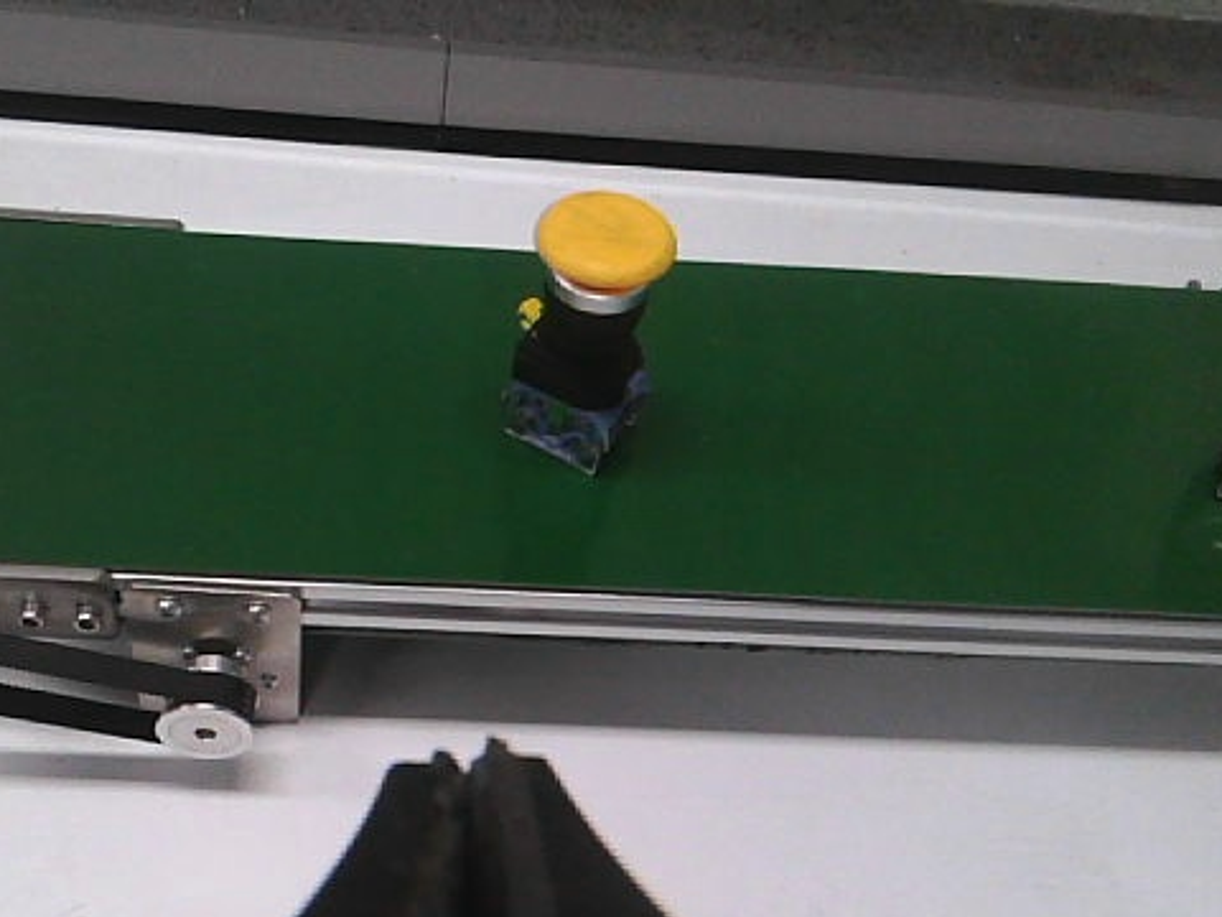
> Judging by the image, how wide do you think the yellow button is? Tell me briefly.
3.6 cm wide.
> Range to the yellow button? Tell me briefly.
I'd estimate 32.5 cm.
